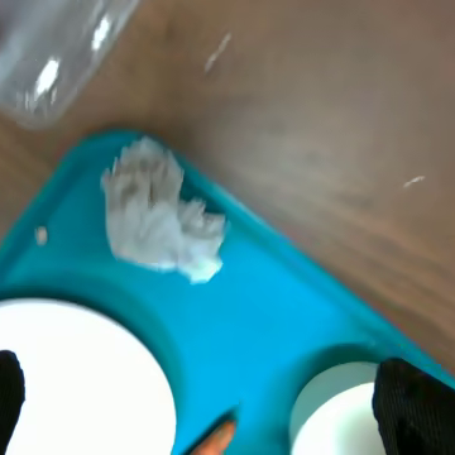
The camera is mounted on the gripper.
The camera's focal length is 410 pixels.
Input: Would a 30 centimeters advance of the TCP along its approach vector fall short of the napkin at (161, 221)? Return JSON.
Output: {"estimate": false}
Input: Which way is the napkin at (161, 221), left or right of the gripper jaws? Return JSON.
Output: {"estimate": "left"}
